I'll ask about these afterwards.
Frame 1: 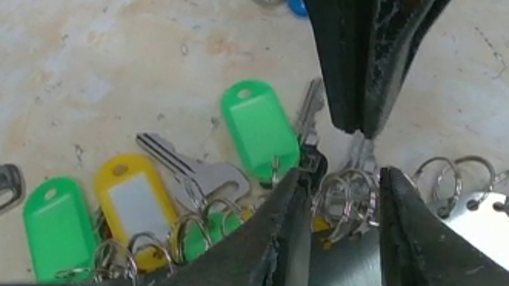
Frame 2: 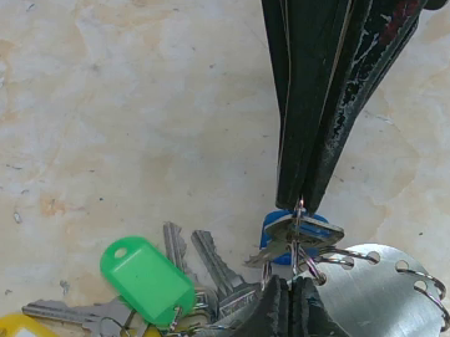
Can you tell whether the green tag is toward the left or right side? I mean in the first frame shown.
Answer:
left
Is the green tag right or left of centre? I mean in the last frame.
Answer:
left
